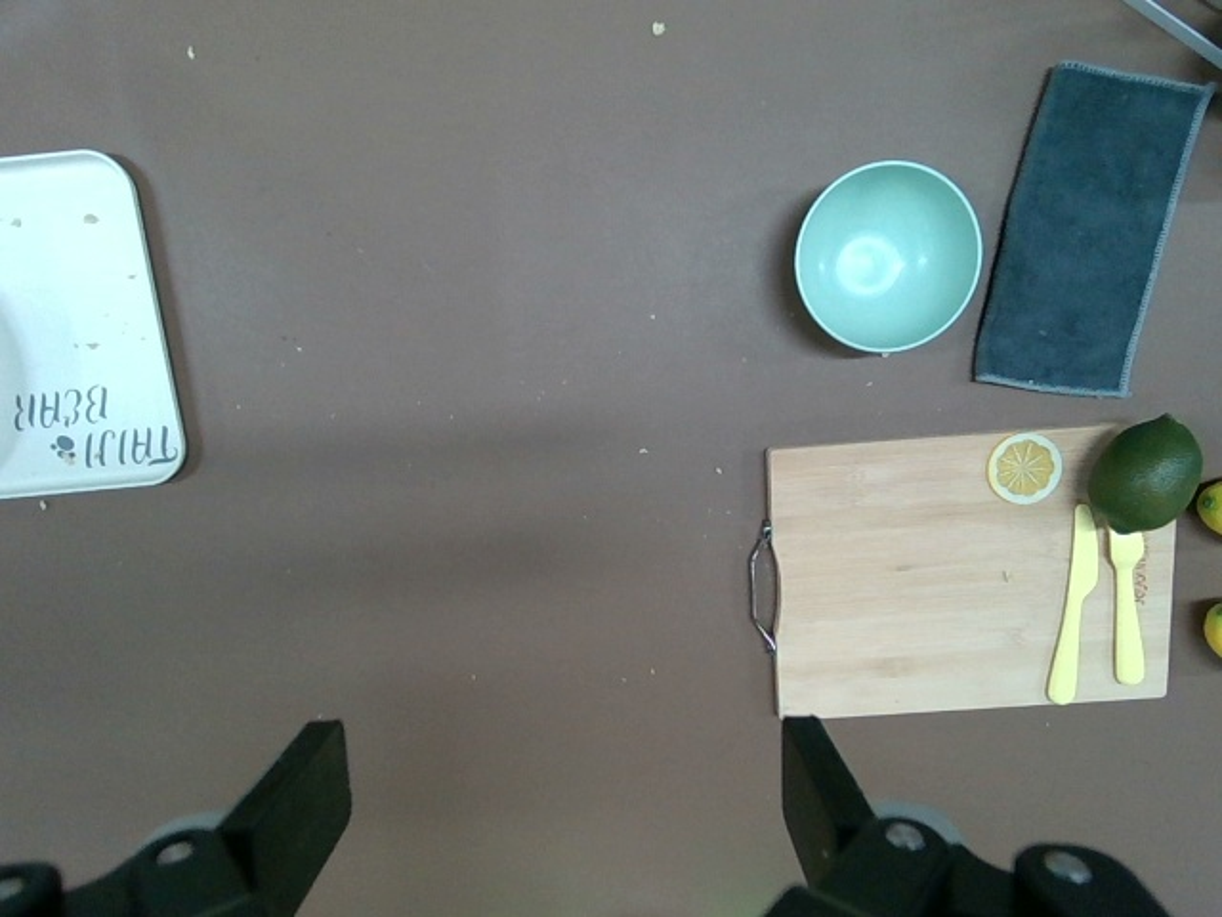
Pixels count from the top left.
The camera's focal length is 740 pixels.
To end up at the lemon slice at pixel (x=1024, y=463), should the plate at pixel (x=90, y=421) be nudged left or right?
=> Right
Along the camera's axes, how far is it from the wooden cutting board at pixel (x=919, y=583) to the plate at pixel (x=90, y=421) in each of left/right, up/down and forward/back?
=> Left: 68.8 centimeters, then up: 13.5 centimeters, then back: 0.0 centimeters
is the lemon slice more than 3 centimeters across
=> Yes
